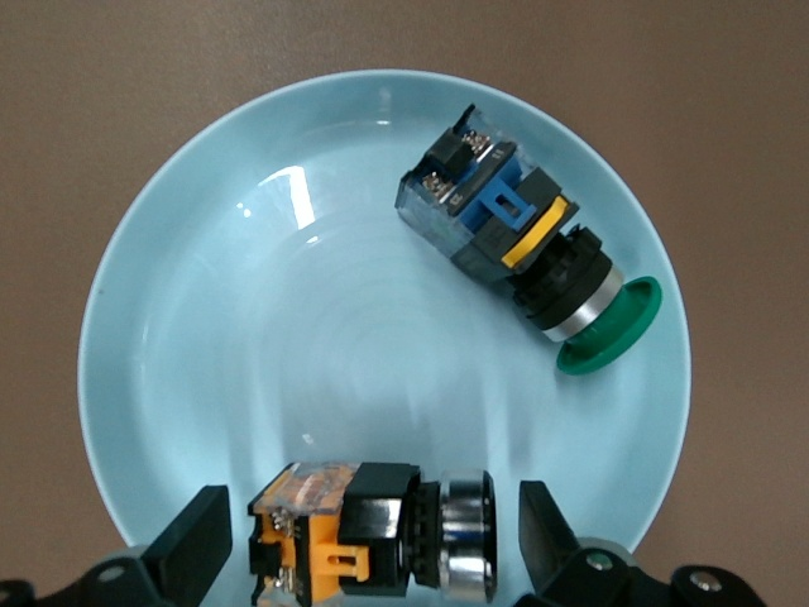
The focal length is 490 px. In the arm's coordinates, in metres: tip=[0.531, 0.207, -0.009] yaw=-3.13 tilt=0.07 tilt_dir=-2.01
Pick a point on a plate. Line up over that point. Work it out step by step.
Plate: at (273, 323)
Where the gripper would land: (377, 494)
Offset right in the picture ≈ -0.033 m
Offset up in the picture ≈ 0.058 m
Picture right, in the arm's axes = (cos(yaw), sin(yaw)) = (cos(-3.13), sin(-3.13)) = (-1.000, -0.012)
Picture up, in the arm's axes = (-sin(yaw), cos(yaw)) = (0.012, -1.000)
Move = offset right × picture right + offset up × picture up = -0.033 × (-1.000, -0.012) + 0.058 × (0.012, -1.000) = (0.034, -0.058) m
Goal = tip + move = (0.531, 0.207) + (0.034, -0.058) = (0.565, 0.149) m
Distance to move = √(0.034² + (-0.058)²) = 0.067 m
Already lined up (within 0.02 m)? 0.067 ≥ 0.02, so no
